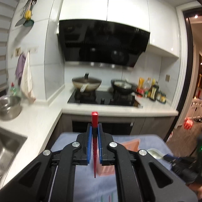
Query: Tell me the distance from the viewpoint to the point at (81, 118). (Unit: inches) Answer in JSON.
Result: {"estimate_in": 32.2}
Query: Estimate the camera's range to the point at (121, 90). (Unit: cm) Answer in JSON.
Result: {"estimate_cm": 99.4}
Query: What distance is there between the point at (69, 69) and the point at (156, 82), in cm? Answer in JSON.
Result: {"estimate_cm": 118.8}
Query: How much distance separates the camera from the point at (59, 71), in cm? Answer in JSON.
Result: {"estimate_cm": 98.6}
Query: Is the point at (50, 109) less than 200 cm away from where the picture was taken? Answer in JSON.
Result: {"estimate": true}
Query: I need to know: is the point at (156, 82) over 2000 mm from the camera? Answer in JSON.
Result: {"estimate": false}
